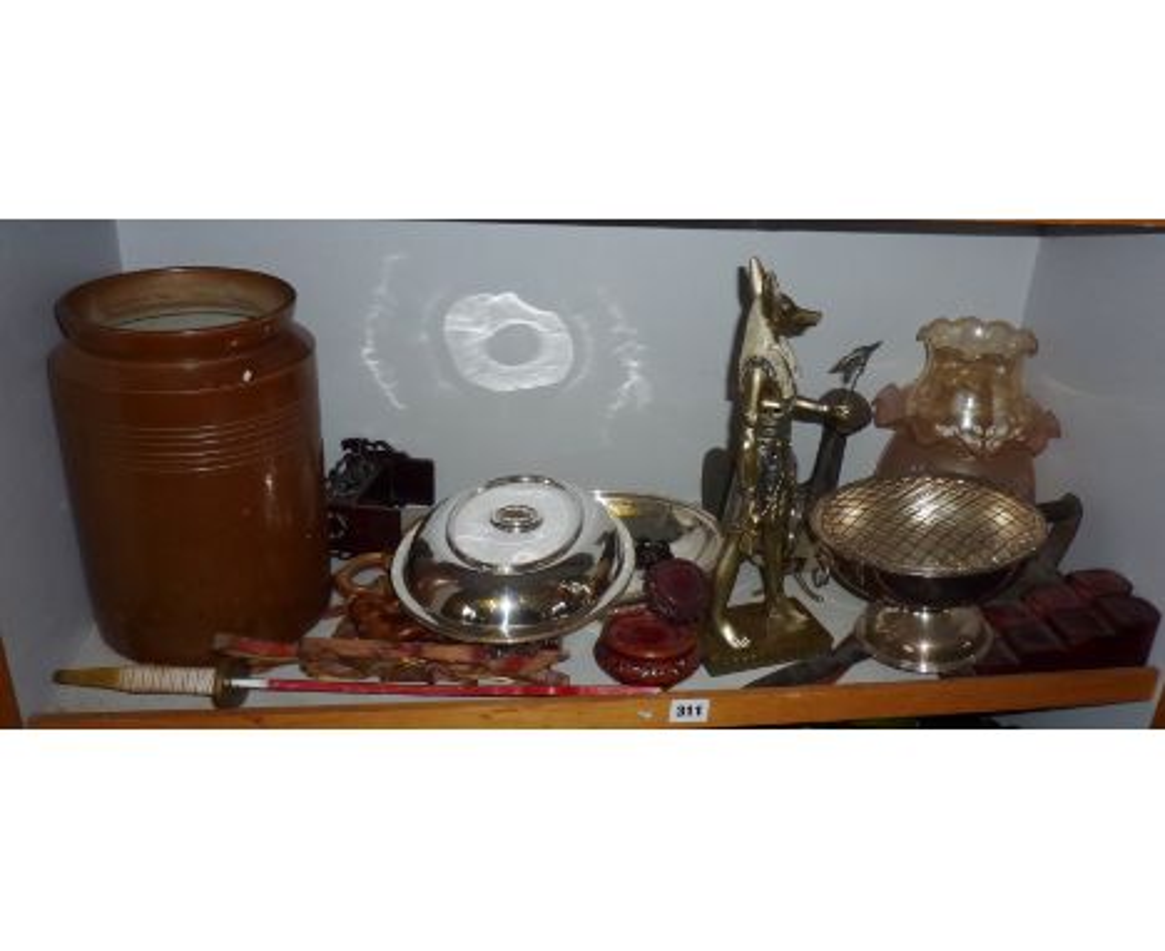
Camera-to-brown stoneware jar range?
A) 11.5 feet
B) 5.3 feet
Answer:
B
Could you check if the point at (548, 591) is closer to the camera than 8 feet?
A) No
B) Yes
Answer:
B
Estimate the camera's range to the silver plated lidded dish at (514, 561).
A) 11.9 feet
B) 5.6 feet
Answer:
B
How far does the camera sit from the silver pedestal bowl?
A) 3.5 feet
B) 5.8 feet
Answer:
B
